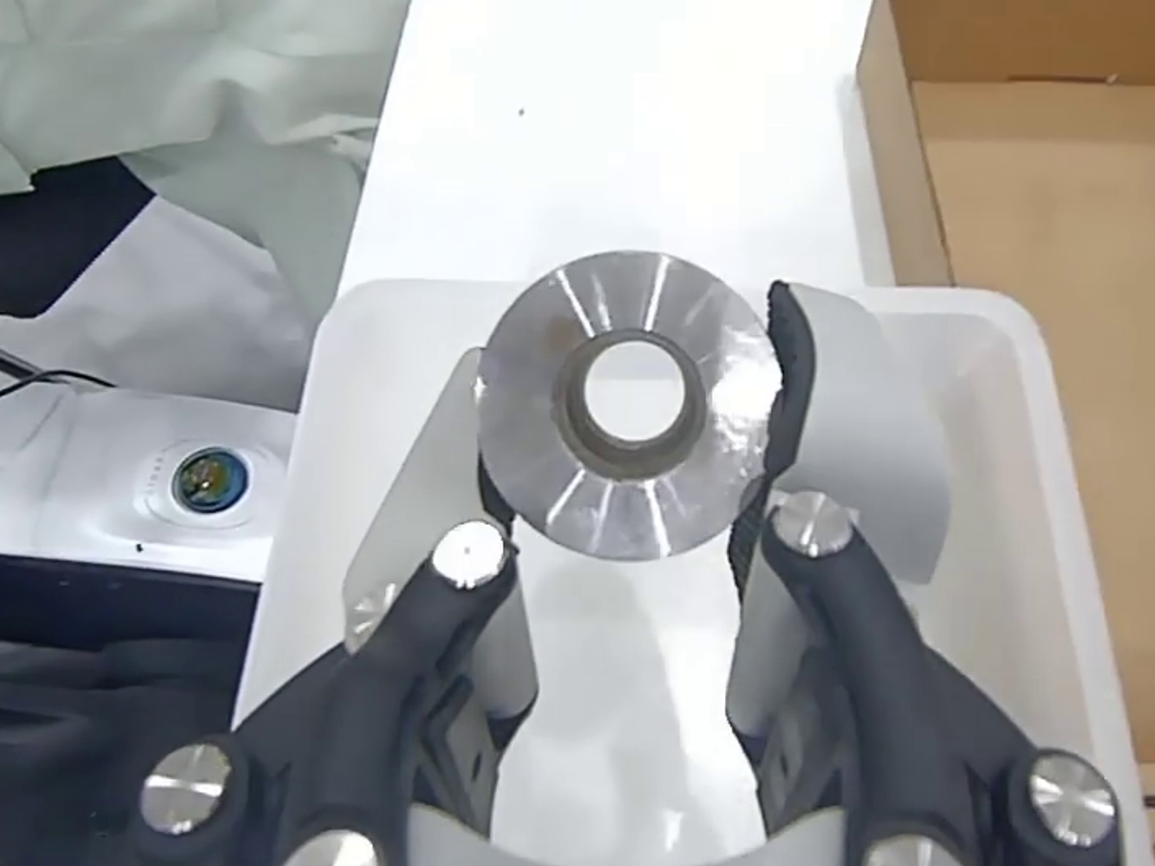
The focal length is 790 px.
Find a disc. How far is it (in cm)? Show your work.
Position in the image: (595, 492)
Opposite edges: (592, 553), (655, 253)
Size in pixels = sqrt((655 - 592)**2 + (553 - 253)**2) = 307 px
Real size ~ 4.0 cm
Depth = focal length * real size / size in pixels = 790 * 4.0 / 307 = 10.3 cm
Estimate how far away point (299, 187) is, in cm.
51.0
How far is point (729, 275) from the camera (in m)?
0.339
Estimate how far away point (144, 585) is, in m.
0.509
